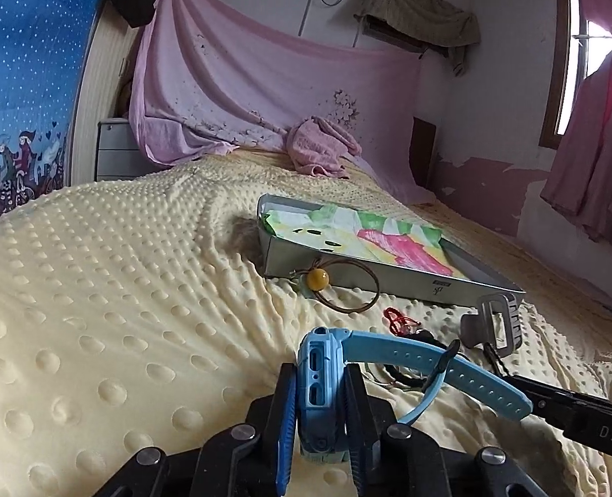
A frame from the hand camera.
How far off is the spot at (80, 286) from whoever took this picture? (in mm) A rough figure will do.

161

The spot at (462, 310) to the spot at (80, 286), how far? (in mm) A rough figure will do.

361

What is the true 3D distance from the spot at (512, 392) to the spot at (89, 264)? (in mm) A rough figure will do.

277

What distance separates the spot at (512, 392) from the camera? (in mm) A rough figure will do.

111

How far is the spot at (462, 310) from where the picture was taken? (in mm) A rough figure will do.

315

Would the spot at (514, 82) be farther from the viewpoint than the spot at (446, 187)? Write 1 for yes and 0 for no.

0

